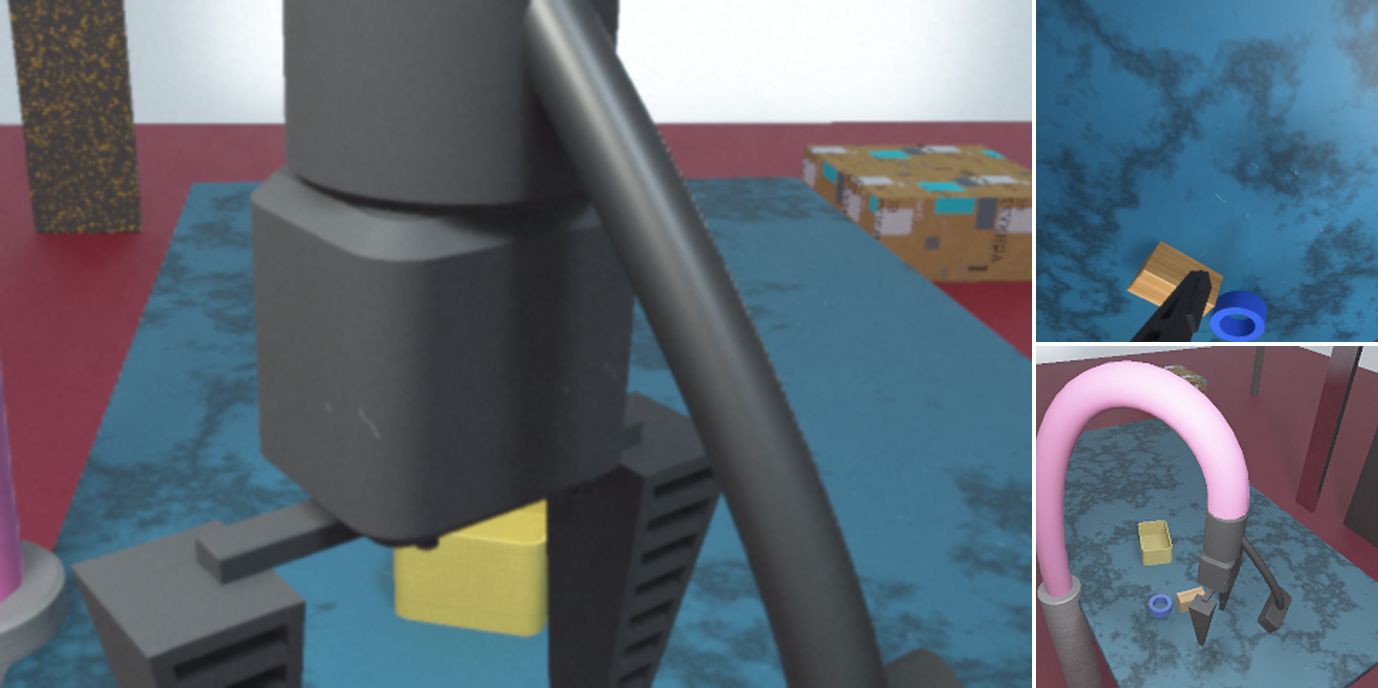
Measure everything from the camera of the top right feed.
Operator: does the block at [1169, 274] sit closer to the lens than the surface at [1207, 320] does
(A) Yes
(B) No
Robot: A
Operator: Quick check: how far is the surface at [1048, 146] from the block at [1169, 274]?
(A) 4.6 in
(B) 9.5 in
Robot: A
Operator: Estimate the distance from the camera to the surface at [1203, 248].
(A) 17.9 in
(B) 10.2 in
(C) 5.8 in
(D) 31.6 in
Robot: B
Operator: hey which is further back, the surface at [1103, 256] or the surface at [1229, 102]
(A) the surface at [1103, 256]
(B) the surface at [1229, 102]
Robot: A
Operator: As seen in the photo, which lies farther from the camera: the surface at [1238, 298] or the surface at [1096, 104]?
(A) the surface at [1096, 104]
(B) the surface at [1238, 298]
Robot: B
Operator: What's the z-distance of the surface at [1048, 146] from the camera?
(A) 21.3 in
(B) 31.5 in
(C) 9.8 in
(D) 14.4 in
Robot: C
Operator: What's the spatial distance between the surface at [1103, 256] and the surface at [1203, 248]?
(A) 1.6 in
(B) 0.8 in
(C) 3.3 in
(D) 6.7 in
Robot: C
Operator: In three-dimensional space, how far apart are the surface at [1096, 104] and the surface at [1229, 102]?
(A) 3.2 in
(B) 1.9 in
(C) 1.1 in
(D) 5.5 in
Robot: A
